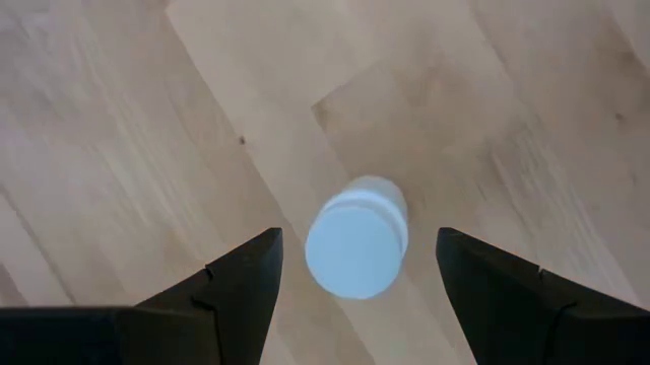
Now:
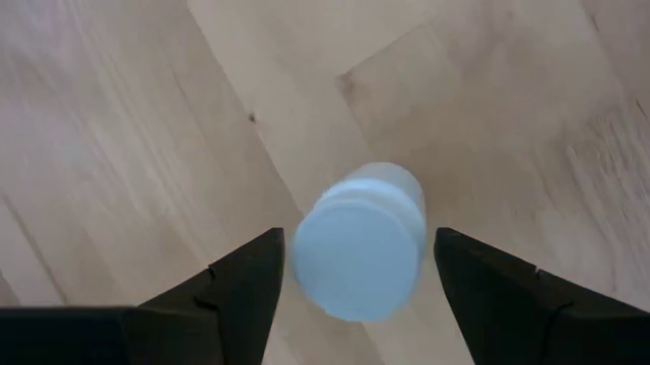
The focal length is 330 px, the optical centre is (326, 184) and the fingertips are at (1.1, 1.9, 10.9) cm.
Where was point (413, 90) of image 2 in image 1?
[373, 115]
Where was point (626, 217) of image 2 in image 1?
[540, 208]
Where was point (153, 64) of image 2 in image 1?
[157, 98]
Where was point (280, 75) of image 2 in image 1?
[265, 105]
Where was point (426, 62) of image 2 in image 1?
[381, 93]
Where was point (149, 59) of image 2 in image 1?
[153, 94]
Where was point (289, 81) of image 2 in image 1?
[273, 110]
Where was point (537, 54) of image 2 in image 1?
[465, 86]
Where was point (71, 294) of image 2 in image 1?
[79, 296]
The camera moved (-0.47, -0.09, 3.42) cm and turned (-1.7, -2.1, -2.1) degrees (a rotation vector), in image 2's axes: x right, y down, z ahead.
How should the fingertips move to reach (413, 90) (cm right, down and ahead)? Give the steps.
In image 1: (373, 115)
Lens distortion: small
Without the rotation = (373, 115) rotated by (1.7, 2.1, 2.1) degrees = (388, 106)
Shift in x = 388 - 413 = -25 px
Pixels from centre = 388 - 326 = 62 px
Depth = (focal length · move right - pixels from centre · move ahead) / shift = (330 · (-0.47) - 62 · 3.42) / (-25) = (-155.1 - 212.04) / (-25) = -367.14 / (-25) = 14.7 cm
Right of the camera = (x - centre x) · depth / focal length = (413 - 326) · 14.7 / 330 = 3.9 cm
Down from the camera = (y - centre y) · depth / focal length = (90 - 184) · 14.7 / 330 = -4.2 cm
Offset = (right, down, depth) - fingertips = (3.9, -4.2, 14.7) - (1.1, 1.9, 10.9) = (2.8, -6.1, 3.8) cm
Is that point where the fingertips would close? no
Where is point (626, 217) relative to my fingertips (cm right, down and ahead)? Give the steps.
In image 1: (540, 208)
Lens distortion: small
Without the rotation = (540, 208) rotated by (1.7, 2.1, 2.1) degrees = (556, 207)
Shift in x = 556 - 626 = -70 px
Pixels from centre = 556 - 326 = 230 px
Depth = (focal length · move right - pixels from centre · move ahead) / shift = (330 · (-0.47) - 230 · 3.42) / (-70) = (-155.1 - 786.6) / (-70) = -941.7 / (-70) = 13.5 cm
Right of the camera = (x - centre x) · depth / focal length = (626 - 326) · 13.5 / 330 = 12.3 cm
Down from the camera = (y - centre y) · depth / focal length = (217 - 184) · 13.5 / 330 = 1.4 cm
Offset = (right, down, depth) - fingertips = (12.3, 1.4, 13.5) - (1.1, 1.9, 10.9) = (11.2, -0.5, 2.6) cm
Is that point where the fingertips would close? no
